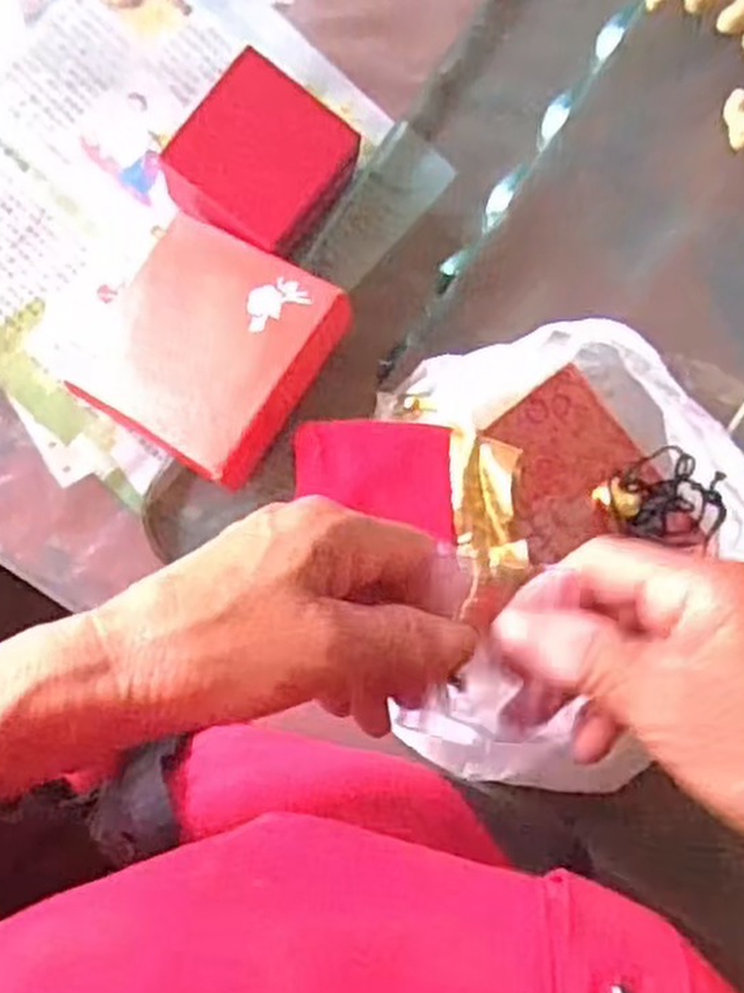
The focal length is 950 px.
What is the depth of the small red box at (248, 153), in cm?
40.2
